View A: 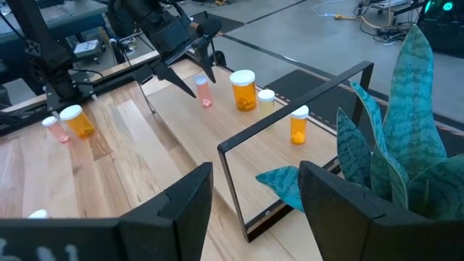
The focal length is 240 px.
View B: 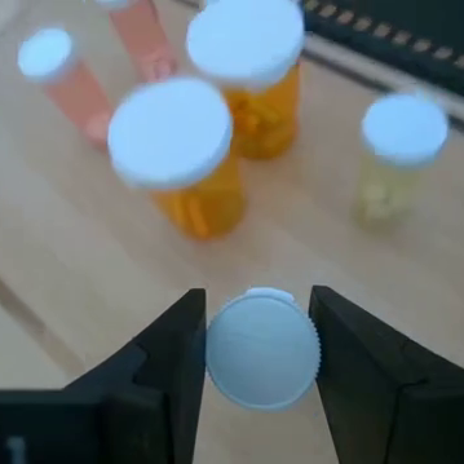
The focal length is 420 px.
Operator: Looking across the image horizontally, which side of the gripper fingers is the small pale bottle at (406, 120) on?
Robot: Right
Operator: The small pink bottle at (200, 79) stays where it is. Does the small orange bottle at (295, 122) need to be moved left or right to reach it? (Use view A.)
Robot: Left
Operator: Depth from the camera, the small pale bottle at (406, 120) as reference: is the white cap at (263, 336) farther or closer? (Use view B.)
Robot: Closer
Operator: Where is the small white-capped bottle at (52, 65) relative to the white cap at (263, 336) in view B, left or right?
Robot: Left
